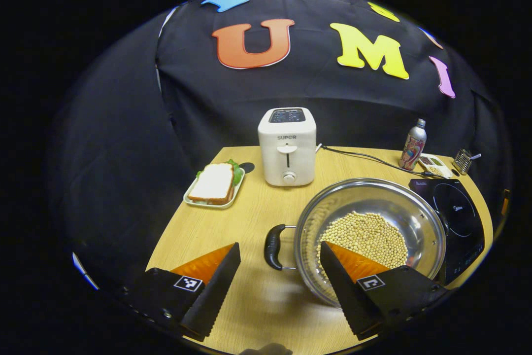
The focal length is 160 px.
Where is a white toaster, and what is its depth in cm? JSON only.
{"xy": [287, 128], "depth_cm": 28.1}
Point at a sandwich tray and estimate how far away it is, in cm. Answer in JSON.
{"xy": [188, 201], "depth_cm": 32.0}
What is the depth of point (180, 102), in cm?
46.0
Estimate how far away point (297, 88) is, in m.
0.459
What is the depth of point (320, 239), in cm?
25.1
